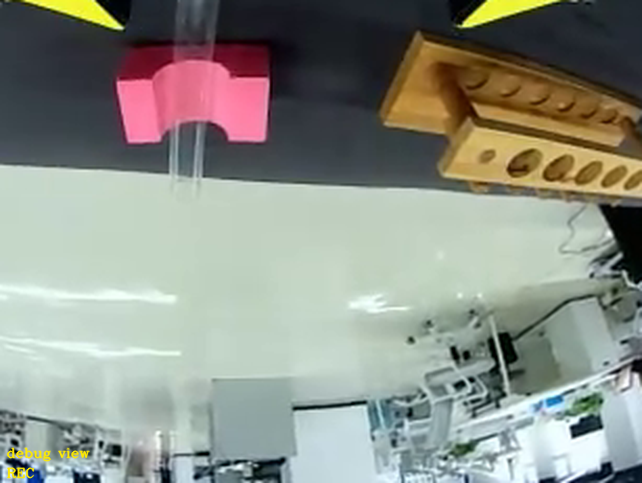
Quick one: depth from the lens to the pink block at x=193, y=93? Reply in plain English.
Measured from the camera, the pink block at x=193, y=93 is 0.22 m away.

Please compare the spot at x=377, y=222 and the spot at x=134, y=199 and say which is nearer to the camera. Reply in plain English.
Of the spot at x=377, y=222 and the spot at x=134, y=199, the shallower in depth is the spot at x=134, y=199.

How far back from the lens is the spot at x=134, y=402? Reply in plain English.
The depth of the spot at x=134, y=402 is 4.22 m.

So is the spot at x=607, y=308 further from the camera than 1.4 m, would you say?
yep

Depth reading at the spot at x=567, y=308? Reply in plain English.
The distance from the camera to the spot at x=567, y=308 is 3.39 m.

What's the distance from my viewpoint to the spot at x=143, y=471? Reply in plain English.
The range from the camera to the spot at x=143, y=471 is 5.69 m.

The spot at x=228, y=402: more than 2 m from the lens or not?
yep

